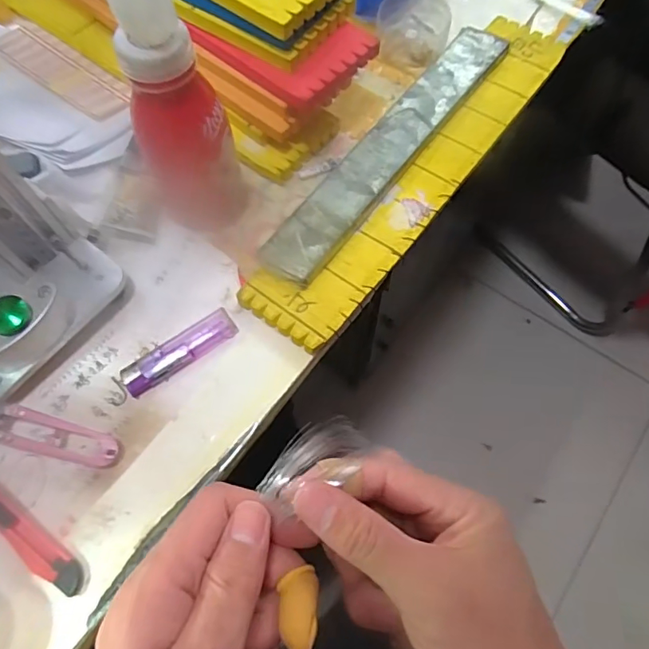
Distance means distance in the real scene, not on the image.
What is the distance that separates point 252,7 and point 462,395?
2.916 ft

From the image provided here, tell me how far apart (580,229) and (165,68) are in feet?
4.222

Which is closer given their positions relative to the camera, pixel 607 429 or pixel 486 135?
pixel 486 135

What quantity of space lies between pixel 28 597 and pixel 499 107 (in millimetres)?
463

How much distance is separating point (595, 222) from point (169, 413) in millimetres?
1284

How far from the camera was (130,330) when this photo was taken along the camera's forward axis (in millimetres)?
335

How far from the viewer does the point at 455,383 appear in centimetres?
107.1

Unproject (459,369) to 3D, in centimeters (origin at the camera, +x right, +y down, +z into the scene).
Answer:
(29.2, 9.7, 107.7)

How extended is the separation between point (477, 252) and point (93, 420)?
1.099 metres

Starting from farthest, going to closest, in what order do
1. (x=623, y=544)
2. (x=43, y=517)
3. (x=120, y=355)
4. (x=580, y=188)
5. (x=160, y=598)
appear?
(x=580, y=188) > (x=623, y=544) > (x=120, y=355) > (x=43, y=517) > (x=160, y=598)

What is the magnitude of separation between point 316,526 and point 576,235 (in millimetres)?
1300

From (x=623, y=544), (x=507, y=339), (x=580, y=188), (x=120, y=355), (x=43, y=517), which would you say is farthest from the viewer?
(x=580, y=188)

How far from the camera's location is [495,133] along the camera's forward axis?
391 mm

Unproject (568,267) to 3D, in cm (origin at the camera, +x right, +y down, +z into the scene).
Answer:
(61.6, -14.4, 125.8)

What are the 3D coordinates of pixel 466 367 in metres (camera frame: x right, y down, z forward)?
(0.305, 0.092, 1.077)

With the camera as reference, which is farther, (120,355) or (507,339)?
(507,339)

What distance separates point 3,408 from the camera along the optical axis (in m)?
0.295

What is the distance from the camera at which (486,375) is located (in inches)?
42.11

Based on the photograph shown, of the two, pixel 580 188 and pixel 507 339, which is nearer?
pixel 507 339

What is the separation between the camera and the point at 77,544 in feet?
0.915

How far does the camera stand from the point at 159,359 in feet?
1.031

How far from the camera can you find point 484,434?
1.039 meters

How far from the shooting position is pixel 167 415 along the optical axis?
0.310m
